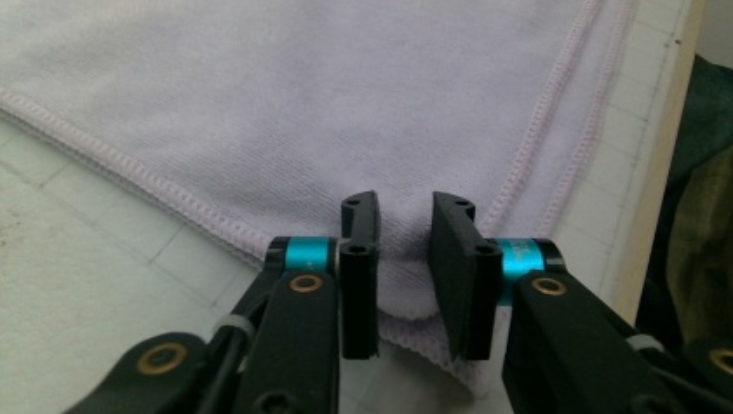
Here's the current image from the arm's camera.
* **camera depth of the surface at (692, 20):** 17.5 centimeters
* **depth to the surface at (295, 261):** 8.1 centimeters
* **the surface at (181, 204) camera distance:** 11.8 centimeters
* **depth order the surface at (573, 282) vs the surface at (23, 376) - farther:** the surface at (23, 376)
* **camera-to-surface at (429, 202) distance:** 10.6 centimeters
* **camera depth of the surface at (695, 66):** 28.3 centimeters
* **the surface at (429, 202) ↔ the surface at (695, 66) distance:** 30.9 centimeters
